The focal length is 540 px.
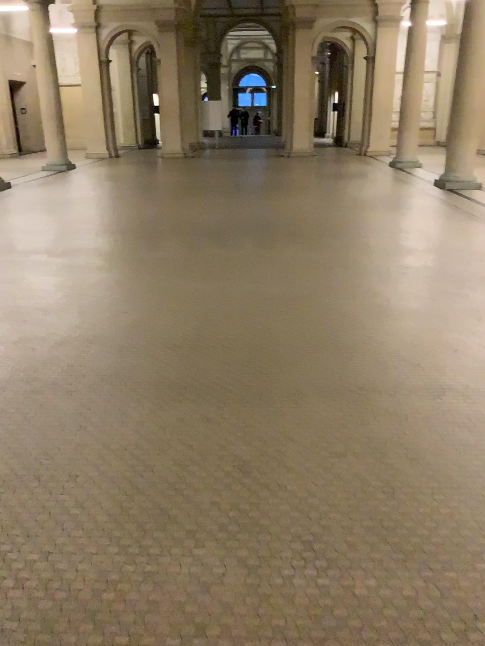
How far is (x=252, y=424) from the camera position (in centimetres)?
272

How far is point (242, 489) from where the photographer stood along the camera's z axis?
7.33 ft

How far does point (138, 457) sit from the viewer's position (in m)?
2.45

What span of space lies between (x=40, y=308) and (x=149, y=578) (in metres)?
2.98

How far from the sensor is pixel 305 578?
5.95 ft

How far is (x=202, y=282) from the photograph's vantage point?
4.88 m

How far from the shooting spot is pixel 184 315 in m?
4.15

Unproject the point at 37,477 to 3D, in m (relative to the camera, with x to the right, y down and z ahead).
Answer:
(-0.88, 0.70, 2.32)

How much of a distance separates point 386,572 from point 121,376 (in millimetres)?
1923

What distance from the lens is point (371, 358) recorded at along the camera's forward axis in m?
3.43

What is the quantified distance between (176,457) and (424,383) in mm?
1528

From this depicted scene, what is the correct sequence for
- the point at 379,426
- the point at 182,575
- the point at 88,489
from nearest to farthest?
the point at 182,575
the point at 88,489
the point at 379,426

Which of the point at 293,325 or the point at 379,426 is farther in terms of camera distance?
the point at 293,325

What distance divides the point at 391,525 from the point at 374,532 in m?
0.08

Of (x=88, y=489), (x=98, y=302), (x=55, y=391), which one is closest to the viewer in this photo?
(x=88, y=489)

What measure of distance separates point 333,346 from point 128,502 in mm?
1885

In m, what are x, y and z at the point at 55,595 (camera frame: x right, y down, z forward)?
(-0.61, 0.92, 1.75)

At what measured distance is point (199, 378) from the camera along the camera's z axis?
3.20m

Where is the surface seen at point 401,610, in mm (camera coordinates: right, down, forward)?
(503, 927, 1684)

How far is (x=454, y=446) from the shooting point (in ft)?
8.22

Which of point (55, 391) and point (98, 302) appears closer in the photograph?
point (55, 391)

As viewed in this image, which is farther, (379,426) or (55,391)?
(55,391)

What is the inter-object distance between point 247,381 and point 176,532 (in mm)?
1255
